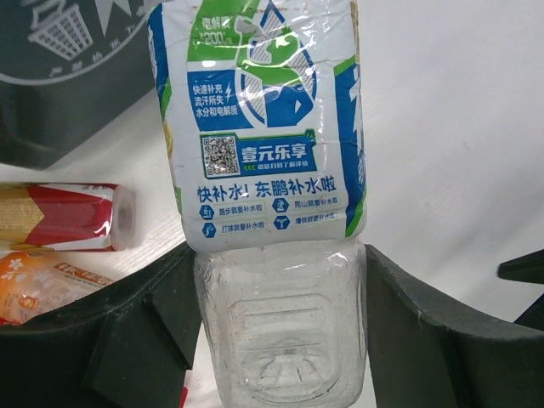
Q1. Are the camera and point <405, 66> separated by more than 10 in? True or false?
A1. True.

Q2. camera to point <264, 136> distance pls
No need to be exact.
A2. The depth is 10 cm.

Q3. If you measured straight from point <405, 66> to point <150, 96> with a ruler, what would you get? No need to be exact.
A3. The distance is about 31 cm.

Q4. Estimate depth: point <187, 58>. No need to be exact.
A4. Roughly 10 cm from the viewpoint.

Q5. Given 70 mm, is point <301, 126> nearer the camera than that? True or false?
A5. False.

